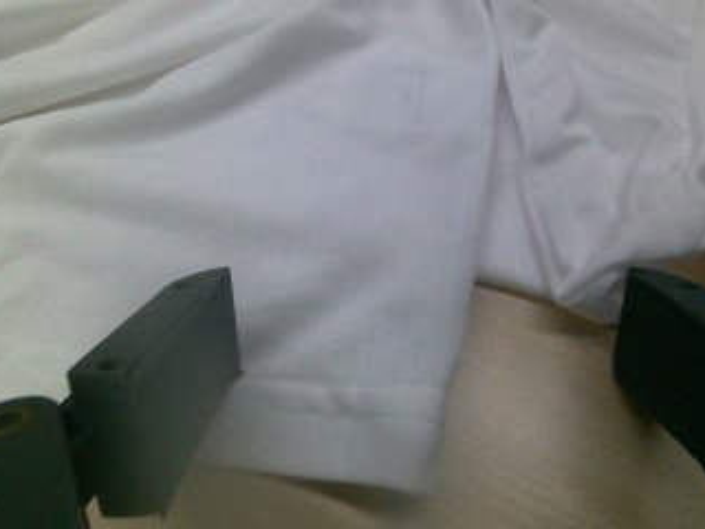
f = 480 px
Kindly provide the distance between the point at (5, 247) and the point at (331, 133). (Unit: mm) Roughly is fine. 80 mm
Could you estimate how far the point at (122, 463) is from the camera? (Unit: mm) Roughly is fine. 63 mm
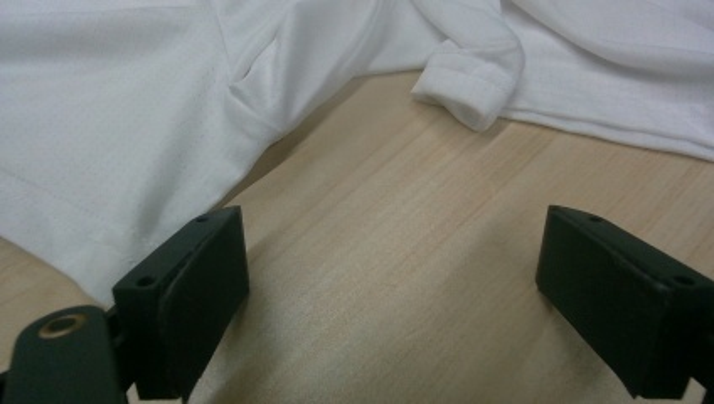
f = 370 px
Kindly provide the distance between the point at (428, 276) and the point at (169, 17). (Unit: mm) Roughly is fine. 153 mm
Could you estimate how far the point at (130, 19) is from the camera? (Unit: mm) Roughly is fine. 157 mm
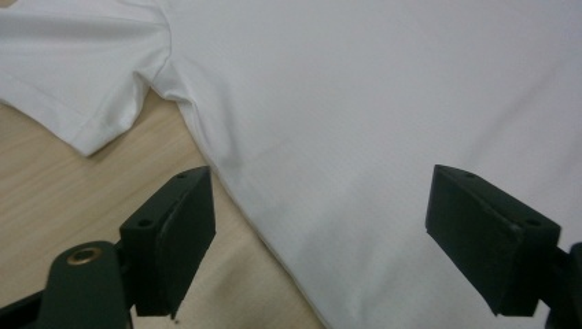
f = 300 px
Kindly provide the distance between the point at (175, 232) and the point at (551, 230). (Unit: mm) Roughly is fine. 83 mm
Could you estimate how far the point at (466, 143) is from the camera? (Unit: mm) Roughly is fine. 168 mm
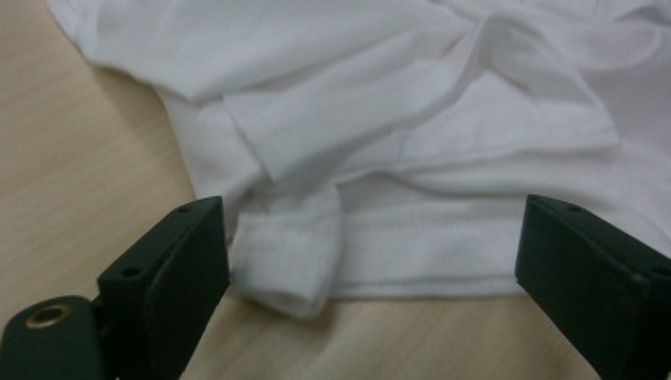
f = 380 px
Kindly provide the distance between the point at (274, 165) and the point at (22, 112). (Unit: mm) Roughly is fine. 130 mm
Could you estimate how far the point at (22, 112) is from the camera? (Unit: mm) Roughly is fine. 156 mm
